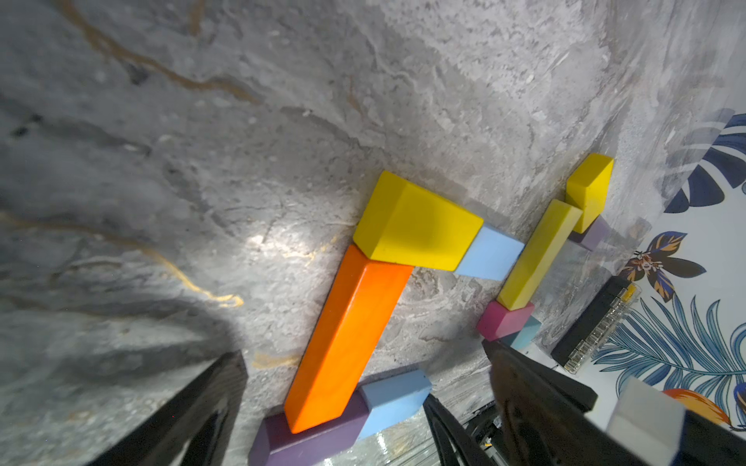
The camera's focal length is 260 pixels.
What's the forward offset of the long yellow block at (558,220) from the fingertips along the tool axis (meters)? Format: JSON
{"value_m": 0.112}

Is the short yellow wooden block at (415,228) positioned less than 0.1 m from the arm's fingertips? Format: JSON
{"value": true}

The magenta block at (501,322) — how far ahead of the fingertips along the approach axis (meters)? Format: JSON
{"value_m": 0.093}

